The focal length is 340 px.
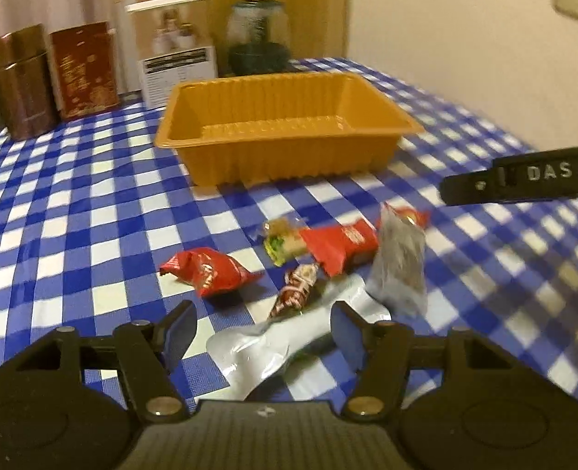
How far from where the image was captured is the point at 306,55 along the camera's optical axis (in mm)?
771

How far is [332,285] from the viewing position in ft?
0.767

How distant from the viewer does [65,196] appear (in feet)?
1.091

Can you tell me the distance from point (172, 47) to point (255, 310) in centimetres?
47.3

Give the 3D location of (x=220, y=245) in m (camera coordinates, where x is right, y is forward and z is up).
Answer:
(-0.058, 0.291, -0.009)

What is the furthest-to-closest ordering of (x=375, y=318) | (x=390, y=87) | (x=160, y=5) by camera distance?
(x=390, y=87) > (x=160, y=5) > (x=375, y=318)

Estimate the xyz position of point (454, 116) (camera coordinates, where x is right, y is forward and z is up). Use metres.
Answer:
(0.302, 0.544, 0.210)

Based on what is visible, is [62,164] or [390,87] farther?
[390,87]

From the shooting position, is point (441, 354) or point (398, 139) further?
point (398, 139)

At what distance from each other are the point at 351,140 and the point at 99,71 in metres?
0.447

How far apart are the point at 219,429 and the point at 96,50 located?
605 millimetres

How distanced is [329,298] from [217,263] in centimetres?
7.9

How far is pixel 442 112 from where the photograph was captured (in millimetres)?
550

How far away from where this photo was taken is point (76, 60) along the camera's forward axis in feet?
1.448

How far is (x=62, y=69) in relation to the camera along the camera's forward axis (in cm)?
43.8

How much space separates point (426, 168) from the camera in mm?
399

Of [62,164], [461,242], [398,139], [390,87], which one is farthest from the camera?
[390,87]

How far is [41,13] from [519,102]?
5.345 ft

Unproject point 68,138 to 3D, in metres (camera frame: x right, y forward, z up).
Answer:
(-0.350, 0.452, 0.153)

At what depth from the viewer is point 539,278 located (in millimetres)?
258

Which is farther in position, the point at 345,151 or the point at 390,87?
the point at 390,87

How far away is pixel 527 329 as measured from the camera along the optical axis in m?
0.218

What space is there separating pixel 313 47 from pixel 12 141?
2.323ft
